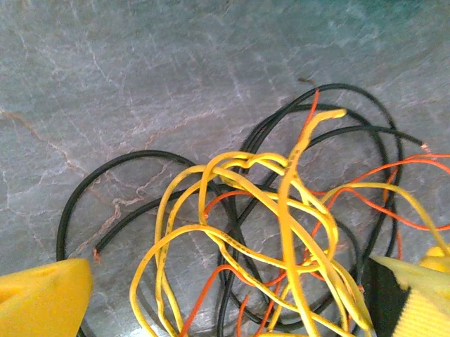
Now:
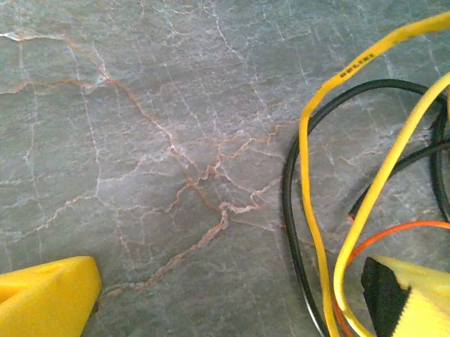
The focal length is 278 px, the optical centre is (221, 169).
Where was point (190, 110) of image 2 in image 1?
[79, 131]
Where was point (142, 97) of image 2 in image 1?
[37, 125]
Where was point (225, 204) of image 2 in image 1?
[117, 200]
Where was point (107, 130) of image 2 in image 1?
[9, 154]
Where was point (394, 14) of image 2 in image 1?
[236, 41]
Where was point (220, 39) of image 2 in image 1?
[98, 72]
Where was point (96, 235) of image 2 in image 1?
[13, 238]
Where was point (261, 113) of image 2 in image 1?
[138, 127]
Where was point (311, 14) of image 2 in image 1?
[171, 45]
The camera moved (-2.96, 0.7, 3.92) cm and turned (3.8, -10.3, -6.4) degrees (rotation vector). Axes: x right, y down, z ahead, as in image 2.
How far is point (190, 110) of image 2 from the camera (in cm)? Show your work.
In image 1: (79, 131)
Lens distortion: small
With the camera's turn undone = (79, 131) rotated by (-3.8, 10.3, 6.4) degrees = (142, 140)
Disparity in x = 142 − 190 = -48 px
Pixels from centre = 142 − 221 = -79 px
Depth = (focal length × move right − pixels from centre × move ahead) ÷ disparity = (278 × (-2.96) − (-79) × 3.92) ÷ (-48) = (-822.88 − (-309.68)) ÷ (-48) = -513.2 ÷ (-48) = 10.7 cm
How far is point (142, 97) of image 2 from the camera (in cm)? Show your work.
In image 1: (37, 125)
Lens distortion: small
With the camera's turn undone = (37, 125) rotated by (-3.8, 10.3, 6.4) degrees = (107, 131)
Disparity in x = 107 − 142 = -35 px
Pixels from centre = 107 − 221 = -114 px
Depth = (focal length × move right − pixels from centre × move ahead) ÷ disparity = (278 × (-2.96) − (-114) × 3.92) ÷ (-35) = (-822.88 − (-446.88)) ÷ (-35) = -376 ÷ (-35) = 10.7 cm
